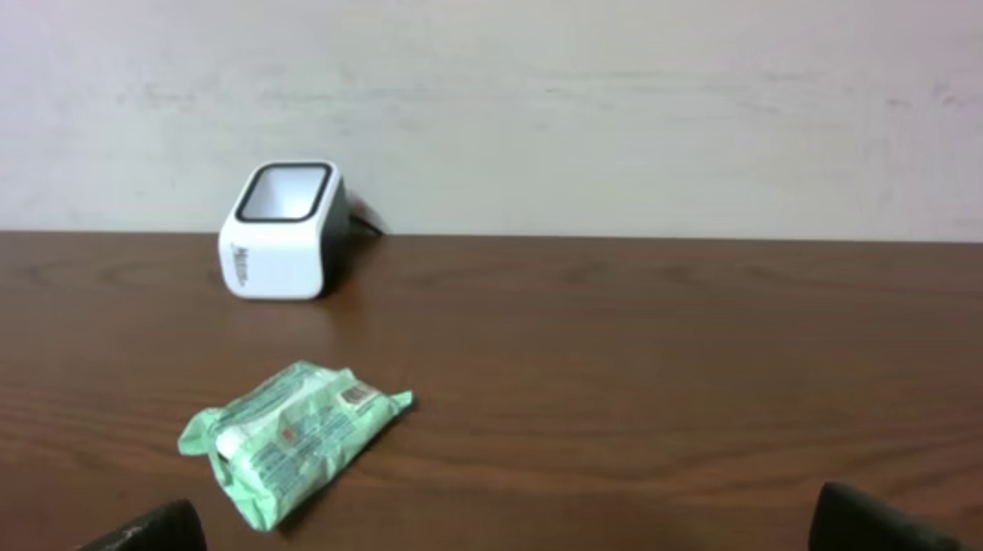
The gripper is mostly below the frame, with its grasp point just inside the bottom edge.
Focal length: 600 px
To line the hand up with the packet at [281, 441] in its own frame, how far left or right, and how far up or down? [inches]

4.3 in to the left, 4.2 in down

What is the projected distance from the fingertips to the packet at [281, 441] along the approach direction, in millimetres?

around 182 mm

